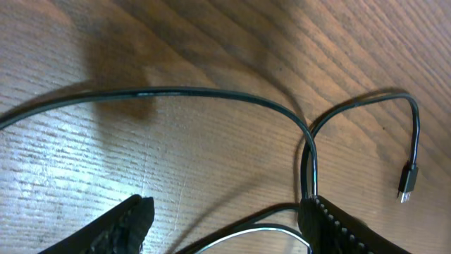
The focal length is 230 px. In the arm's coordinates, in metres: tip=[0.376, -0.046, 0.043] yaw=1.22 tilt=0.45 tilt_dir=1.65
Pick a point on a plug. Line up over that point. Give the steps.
Plug: pixel (409, 173)
Where the gripper would land: (191, 160)
Error right in the picture: about 0.224 m
Error up in the picture: about -0.047 m
Picture right, in the arm's axes = (cos(yaw), sin(yaw)) = (cos(1.22), sin(1.22)) = (0.344, 0.939)
Picture up, in the arm's axes = (-sin(yaw), cos(yaw)) = (-0.939, 0.344)
Move = error right * picture right + error up * picture up = 0.224 * (0.344, 0.939) + (-0.047) * (-0.939, 0.344) = (0.121, 0.194) m
Goal = tip + move = (0.376, -0.046) + (0.121, 0.194) = (0.497, 0.148) m
Distance to move = sqrt(0.121^2 + 0.194^2) = 0.229 m
Lined up before the move (within 0.02 m)? 0.229 >= 0.02, so no
